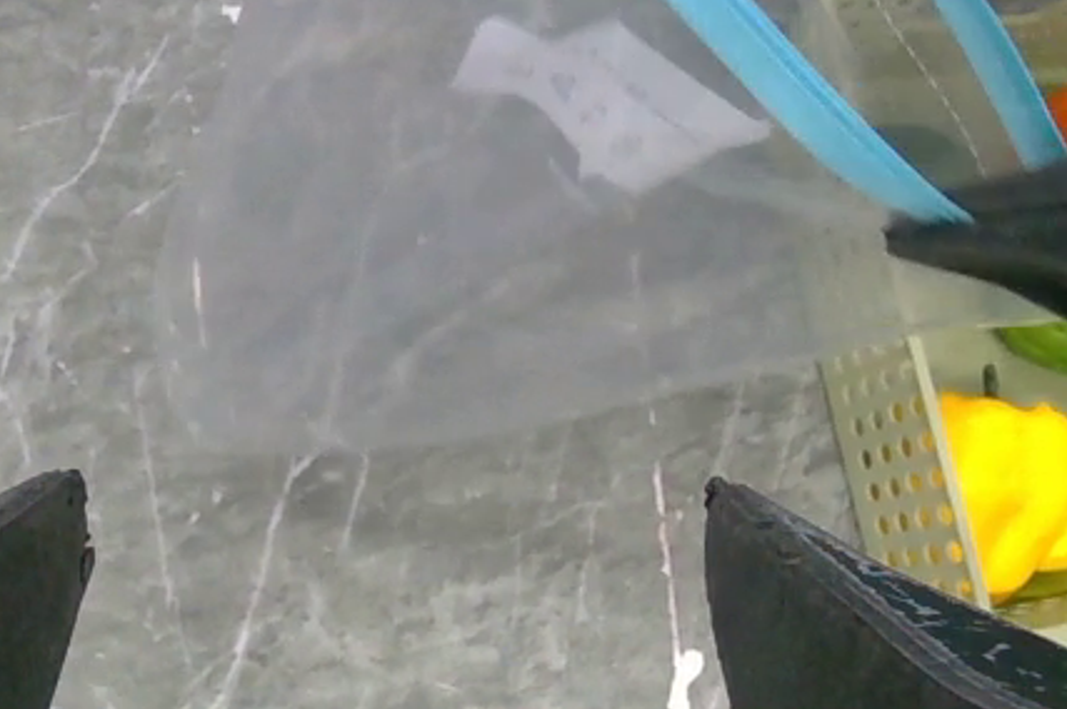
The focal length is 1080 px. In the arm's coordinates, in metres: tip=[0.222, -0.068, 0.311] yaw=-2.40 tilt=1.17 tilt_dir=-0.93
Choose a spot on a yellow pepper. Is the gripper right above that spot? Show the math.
Yellow pepper: at (1015, 443)
Where the gripper would land: (261, 613)
Gap right in the image ≈ 0.296 m
Gap up in the image ≈ 0.068 m
Image right, in the arm's axes = (cos(yaw), sin(yaw)) = (cos(-2.40), sin(-2.40)) = (-0.737, -0.675)
Image up, in the arm's axes = (-sin(yaw), cos(yaw)) = (0.675, -0.737)
Move = gap right × image right + gap up × image up = 0.296 × (-0.737, -0.675) + 0.068 × (0.675, -0.737) = (-0.172, -0.250) m
New position = tip + move = (0.222, -0.068) + (-0.172, -0.250) = (0.050, -0.318) m
Length of the move = √((-0.172)² + (-0.250)²) = 0.303 m
Lined up (within 0.02 m)? 0.303 ≥ 0.02, so no
